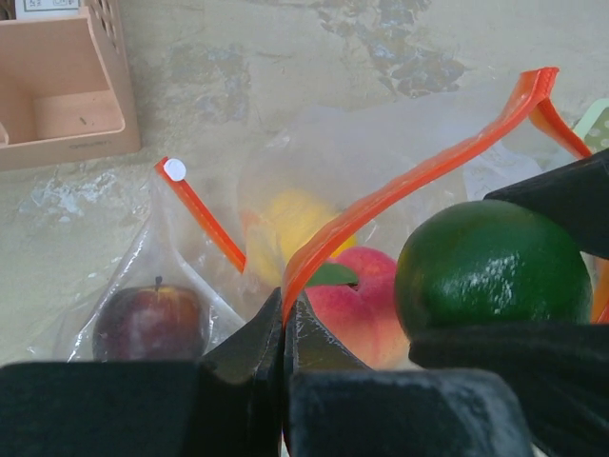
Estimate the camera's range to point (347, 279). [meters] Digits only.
0.203
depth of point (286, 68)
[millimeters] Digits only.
359
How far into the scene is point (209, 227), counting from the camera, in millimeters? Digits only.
275
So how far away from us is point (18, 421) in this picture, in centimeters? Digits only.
3.0
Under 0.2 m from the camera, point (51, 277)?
No.
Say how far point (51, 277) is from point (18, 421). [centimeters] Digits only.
32.8
